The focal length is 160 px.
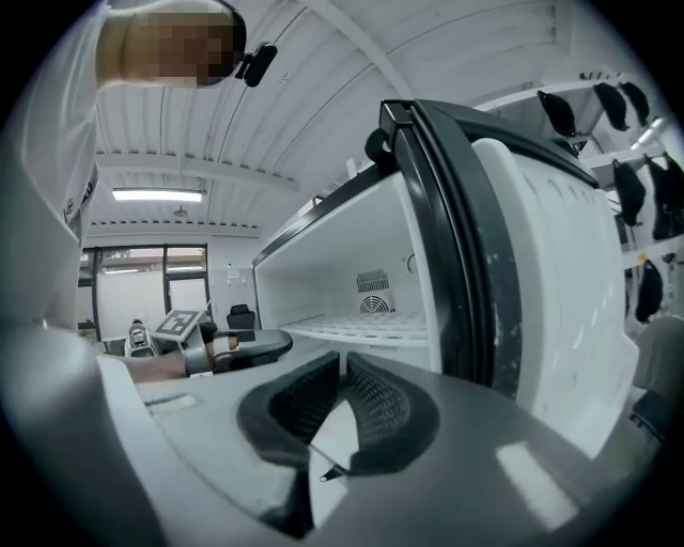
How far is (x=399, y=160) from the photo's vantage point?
8.4 cm

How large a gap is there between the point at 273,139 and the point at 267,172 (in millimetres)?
601

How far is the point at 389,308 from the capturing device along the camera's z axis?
0.350m

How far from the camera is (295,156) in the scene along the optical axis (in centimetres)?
182.1

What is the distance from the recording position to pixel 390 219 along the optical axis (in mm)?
194

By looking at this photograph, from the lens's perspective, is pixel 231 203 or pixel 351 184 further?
pixel 231 203

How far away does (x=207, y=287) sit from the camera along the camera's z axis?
2.800 m

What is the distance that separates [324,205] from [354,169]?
1.039 metres

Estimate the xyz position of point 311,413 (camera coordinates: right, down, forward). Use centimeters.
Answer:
(-1.8, 8.2, 7.4)

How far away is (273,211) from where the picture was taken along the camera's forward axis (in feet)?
9.748

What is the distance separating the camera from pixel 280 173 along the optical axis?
2.080 metres

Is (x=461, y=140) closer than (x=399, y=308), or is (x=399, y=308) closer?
(x=461, y=140)

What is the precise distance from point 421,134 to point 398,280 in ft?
0.991

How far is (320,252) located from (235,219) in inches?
143.20

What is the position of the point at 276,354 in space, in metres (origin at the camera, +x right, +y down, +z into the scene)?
(-0.089, 0.111, 0.195)

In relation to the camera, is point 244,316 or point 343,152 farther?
point 244,316

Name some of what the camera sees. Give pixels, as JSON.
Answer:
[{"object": "white wire shelf", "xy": [359, 326]}]

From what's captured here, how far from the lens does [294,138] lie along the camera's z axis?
152.8 cm
